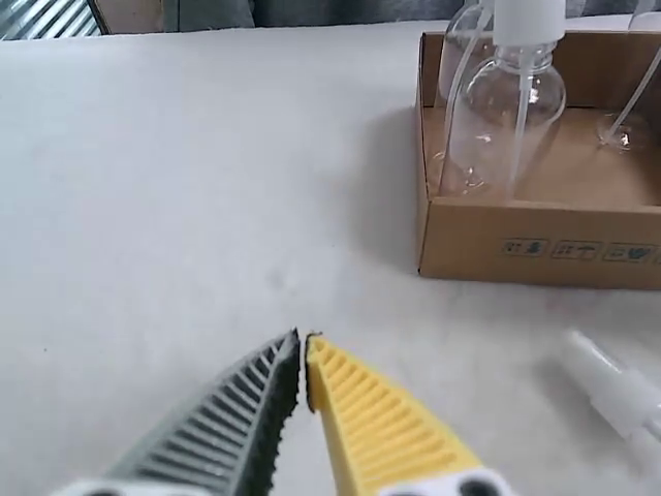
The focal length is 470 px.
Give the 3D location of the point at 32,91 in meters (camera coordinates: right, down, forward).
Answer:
(-0.249, -0.131, 0.388)

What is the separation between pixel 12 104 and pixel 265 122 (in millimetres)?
210

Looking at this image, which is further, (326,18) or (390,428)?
(326,18)

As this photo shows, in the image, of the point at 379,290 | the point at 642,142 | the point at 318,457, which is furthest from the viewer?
the point at 642,142

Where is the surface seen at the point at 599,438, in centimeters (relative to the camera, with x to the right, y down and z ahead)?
(11.4, 8.1, 19.8)

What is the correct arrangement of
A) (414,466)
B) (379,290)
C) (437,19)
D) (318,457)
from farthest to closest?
(437,19)
(379,290)
(318,457)
(414,466)

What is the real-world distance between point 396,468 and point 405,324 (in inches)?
6.03

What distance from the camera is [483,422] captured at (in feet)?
0.68

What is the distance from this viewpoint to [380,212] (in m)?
0.29

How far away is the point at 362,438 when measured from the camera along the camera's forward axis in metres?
0.10

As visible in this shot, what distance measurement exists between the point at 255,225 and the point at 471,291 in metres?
0.13

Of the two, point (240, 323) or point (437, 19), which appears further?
point (437, 19)

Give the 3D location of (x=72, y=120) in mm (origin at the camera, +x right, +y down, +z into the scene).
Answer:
(-200, -99, 362)

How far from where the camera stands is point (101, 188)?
308 mm

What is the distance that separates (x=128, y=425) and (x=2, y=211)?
7.05 inches

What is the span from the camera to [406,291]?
0.25 meters

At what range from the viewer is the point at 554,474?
19.2 cm

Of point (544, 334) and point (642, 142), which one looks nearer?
point (544, 334)

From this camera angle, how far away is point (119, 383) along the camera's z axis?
0.742 ft

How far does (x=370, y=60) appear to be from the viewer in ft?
1.31

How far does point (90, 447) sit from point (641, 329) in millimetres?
265

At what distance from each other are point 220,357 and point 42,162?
0.695ft

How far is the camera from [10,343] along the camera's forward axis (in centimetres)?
23.8
